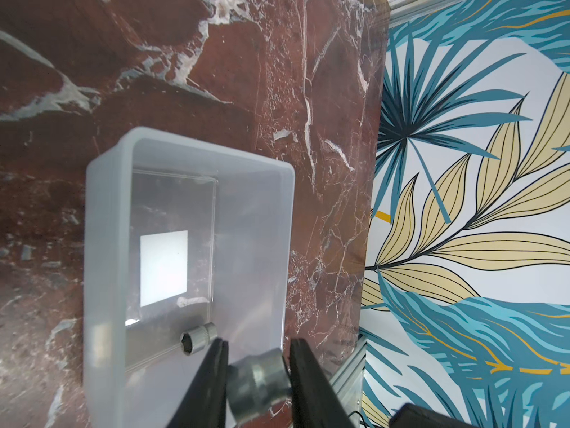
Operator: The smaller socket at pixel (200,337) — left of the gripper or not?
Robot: Yes.
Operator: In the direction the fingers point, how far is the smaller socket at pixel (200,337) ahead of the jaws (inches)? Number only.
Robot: 2.4
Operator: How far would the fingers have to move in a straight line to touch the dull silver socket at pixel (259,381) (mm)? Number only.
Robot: 15
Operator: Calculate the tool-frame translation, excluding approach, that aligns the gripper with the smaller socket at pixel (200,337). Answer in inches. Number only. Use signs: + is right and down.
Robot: [-1.7, 2.9]
